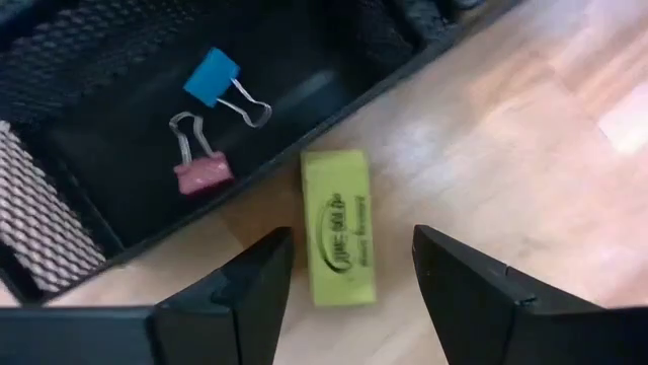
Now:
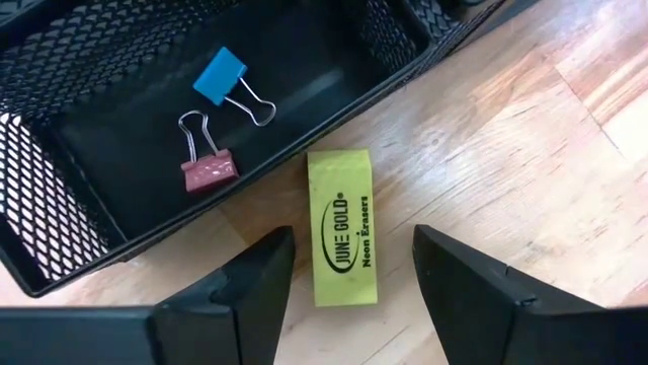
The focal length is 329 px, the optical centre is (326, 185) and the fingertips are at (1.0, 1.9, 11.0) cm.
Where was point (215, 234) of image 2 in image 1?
[212, 236]
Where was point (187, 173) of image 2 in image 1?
[181, 177]
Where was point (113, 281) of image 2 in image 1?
[111, 286]
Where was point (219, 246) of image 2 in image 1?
[213, 248]
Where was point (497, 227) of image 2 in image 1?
[493, 223]
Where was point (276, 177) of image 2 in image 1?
[272, 179]
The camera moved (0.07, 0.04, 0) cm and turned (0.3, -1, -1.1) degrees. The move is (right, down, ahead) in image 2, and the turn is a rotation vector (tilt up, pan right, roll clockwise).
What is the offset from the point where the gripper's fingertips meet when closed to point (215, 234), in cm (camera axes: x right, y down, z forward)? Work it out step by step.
In image 1: (212, 236)
Lens distortion: small
Without the rotation = (212, 236) rotated by (-0.3, 1, 1.1) degrees = (217, 235)
Disparity in x = 217 - 215 = 2 px, too small to triangulate
Depth ≈ 9.6 cm
Right of the camera = (x - centre x) * depth / focal length = (215 - 326) * 9.6 / 329 = -3.2 cm
Down from the camera = (y - centre y) * depth / focal length = (234 - 185) * 9.6 / 329 = 1.4 cm
From the fingertips = (right, down, depth) - fingertips = (-3.2, 1.4, 9.6) - (1.0, 1.9, 11.0) = (-4.2, -0.5, -1.4) cm
Is that point where the fingertips would close? maybe
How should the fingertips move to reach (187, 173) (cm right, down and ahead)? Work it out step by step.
In image 1: (181, 177)
Lens distortion: small
Without the rotation = (181, 177) rotated by (-0.3, 1, 1.1) degrees = (188, 176)
Disparity in y = 176 - 173 = 3 px, too small to triangulate
Depth ≈ 9.1 cm
Right of the camera = (x - centre x) * depth / focal length = (187 - 326) * 9.1 / 329 = -3.8 cm
Down from the camera = (y - centre y) * depth / focal length = (173 - 185) * 9.1 / 329 = -0.3 cm
From the fingertips = (right, down, depth) - fingertips = (-3.8, -0.3, 9.1) - (1.0, 1.9, 11.0) = (-4.8, -2.2, -1.9) cm
Is that point where the fingertips would close? no
